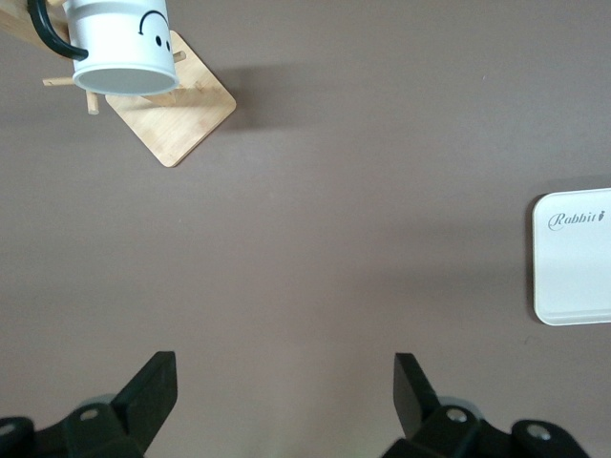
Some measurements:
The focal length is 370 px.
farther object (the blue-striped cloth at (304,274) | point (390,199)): blue-striped cloth not visible
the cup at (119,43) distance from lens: 12.4 inches
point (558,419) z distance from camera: 25.1 inches
